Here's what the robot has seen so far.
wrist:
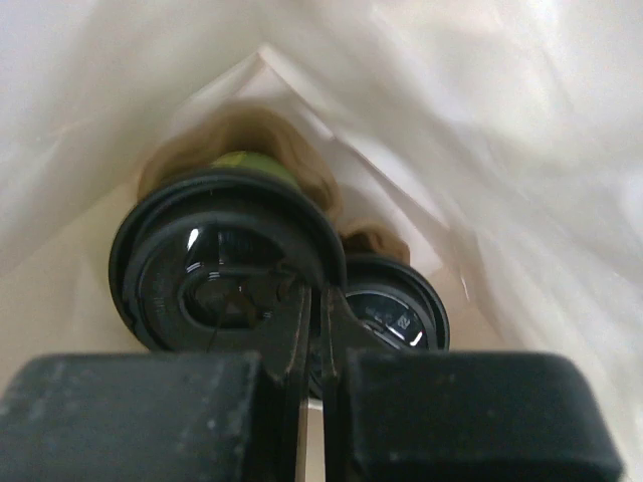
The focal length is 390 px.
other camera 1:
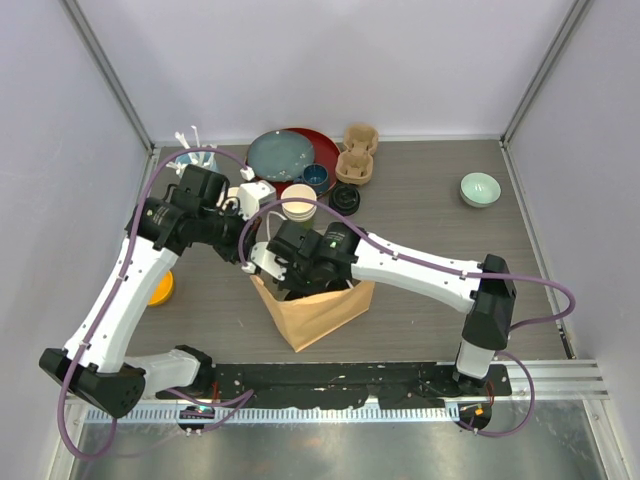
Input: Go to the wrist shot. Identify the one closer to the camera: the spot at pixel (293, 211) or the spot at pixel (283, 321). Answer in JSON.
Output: {"estimate": "spot at pixel (283, 321)"}
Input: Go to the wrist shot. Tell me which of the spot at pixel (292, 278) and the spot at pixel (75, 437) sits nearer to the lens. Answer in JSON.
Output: {"estimate": "spot at pixel (75, 437)"}
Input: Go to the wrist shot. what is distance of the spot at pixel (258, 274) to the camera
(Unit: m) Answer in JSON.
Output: {"estimate_m": 0.144}
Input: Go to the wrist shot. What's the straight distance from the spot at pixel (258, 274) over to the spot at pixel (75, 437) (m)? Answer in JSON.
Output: {"estimate_m": 0.114}
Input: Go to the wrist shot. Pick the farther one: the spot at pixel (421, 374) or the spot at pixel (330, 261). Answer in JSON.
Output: {"estimate": "spot at pixel (330, 261)"}
